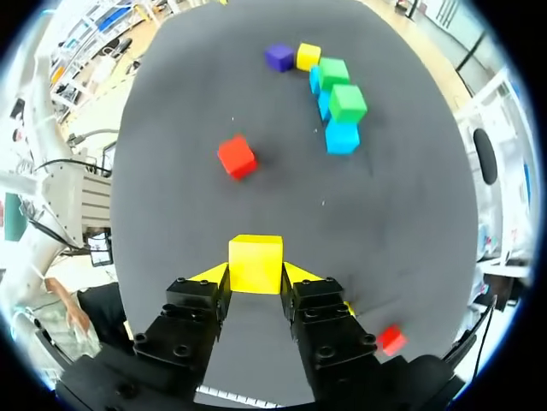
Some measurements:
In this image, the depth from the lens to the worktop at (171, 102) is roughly 9.0 in.
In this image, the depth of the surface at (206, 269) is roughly 7.6 in.
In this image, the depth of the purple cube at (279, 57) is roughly 7.4 in.
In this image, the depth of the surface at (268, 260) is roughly 3.7 in.
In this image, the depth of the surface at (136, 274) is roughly 7.9 in.
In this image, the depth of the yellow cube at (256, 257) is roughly 3.7 in.
